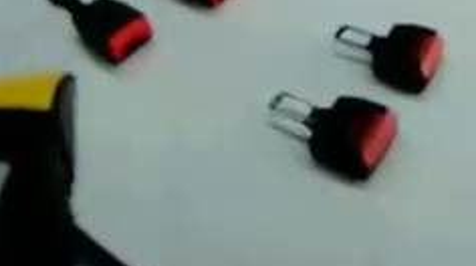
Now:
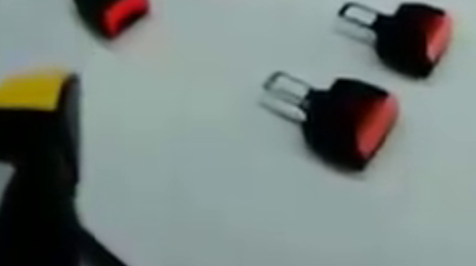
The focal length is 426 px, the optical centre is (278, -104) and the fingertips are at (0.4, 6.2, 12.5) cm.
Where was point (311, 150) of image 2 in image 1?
[317, 164]
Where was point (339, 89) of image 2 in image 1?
[342, 107]
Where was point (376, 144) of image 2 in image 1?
[378, 156]
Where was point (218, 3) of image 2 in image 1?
[218, 28]
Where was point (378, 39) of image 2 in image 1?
[374, 59]
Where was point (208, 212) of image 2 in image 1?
[221, 226]
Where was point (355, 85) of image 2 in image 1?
[357, 102]
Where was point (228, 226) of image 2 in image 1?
[241, 238]
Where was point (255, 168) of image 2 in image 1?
[264, 183]
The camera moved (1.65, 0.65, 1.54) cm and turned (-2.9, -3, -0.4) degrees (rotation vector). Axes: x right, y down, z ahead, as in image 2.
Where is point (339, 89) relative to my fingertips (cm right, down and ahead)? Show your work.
In image 1: (342, 107)
Lens distortion: significant, but it mostly cancels in the depth
With the camera's turn undone = (342, 107) rotated by (2.9, 3, 0.4) degrees = (362, 83)
Parallax in x = 362 − 339 = 23 px
Pixels from centre = 362 − 278 = 84 px
Depth = (focal length × move right − pixels from centre × move ahead) ÷ parallax = (426 × 1.65 − 84 × 1.54) ÷ 23 = (702.9 − 129.36) ÷ 23 = 573.54 ÷ 23 = 24.9 cm
Right of the camera ≈ 3.9 cm
Down from the camera ≈ 12.3 cm
From the fingertips = (right, down, depth) − fingertips = (3.9, 12.3, 24.9) − (0.4, 6.2, 12.5) = (3.5, 6.1, 12.4) cm
Between the fingers? no
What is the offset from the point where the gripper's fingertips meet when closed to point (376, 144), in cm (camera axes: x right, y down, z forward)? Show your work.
In image 1: (378, 156)
Lens distortion: too large to triangulate
Depth ≈ 21.7 cm
Right of the camera ≈ 5.8 cm
Down from the camera ≈ 14.7 cm
From the fingertips = (right, down, depth) − fingertips = (5.8, 14.7, 21.7) − (0.4, 6.2, 12.5) = (5.4, 8.5, 9.2) cm
Between the fingers? no
